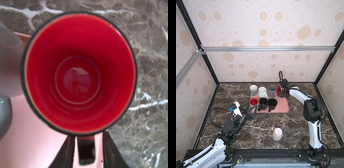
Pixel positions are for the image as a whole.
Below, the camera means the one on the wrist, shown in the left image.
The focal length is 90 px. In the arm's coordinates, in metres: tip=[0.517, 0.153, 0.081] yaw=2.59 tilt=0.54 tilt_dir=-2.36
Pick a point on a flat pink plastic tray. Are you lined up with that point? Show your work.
Flat pink plastic tray: at (35, 138)
Where the gripper would land: (87, 136)
Error right in the image ≈ -0.071 m
Error up in the image ≈ -0.025 m
Image right, in the arm's axes = (cos(yaw), sin(yaw)) = (cos(2.59), sin(2.59)) = (-0.852, 0.524)
Image up, in the arm's axes = (-sin(yaw), cos(yaw)) = (-0.524, -0.852)
Move = error right · image right + error up · image up = -0.071 · (-0.852, 0.524) + (-0.025) · (-0.524, -0.852) = (0.074, -0.016) m
New position = tip + move = (0.517, 0.153) + (0.074, -0.016) = (0.591, 0.137) m
Length of the move = √(0.074² + (-0.016)²) = 0.076 m
Lined up (within 0.02 m)? 0.076 ≥ 0.02, so no
